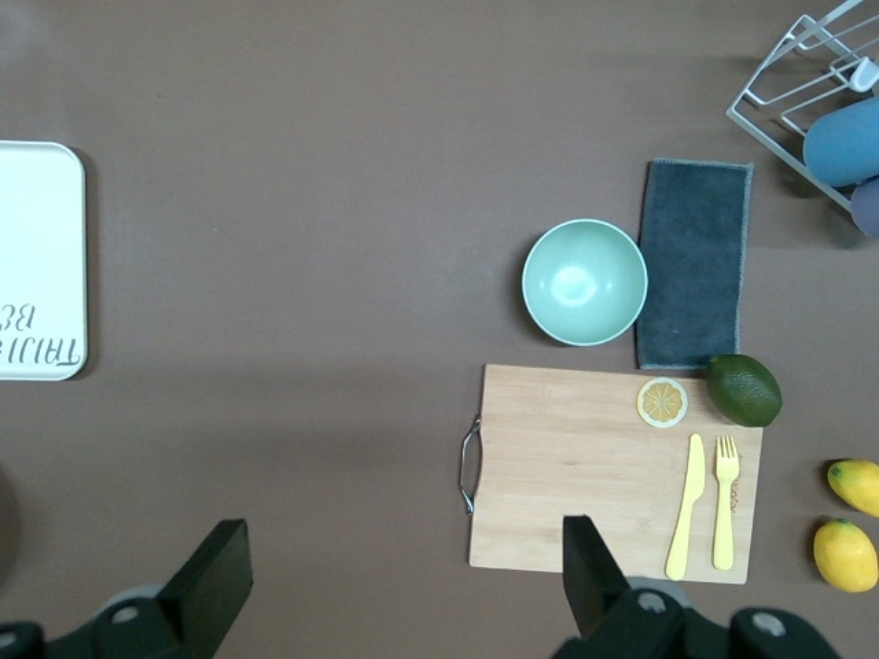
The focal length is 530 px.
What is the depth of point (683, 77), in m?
0.594
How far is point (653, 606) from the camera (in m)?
0.102
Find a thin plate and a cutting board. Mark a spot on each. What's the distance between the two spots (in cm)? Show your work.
Thin plate: pixel (44, 332), depth: about 59.5 cm
Cutting board: pixel (569, 446), depth: about 60.3 cm
Gap across the image: about 60.8 cm
Depth gap = 60.3 - 59.5 = 0.8 cm
Total distance = sqrt(gap across the image^2 + depth gap^2) = sqrt(60.8^2 + 0.8^2) = 60.8 cm
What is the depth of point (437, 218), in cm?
59.8
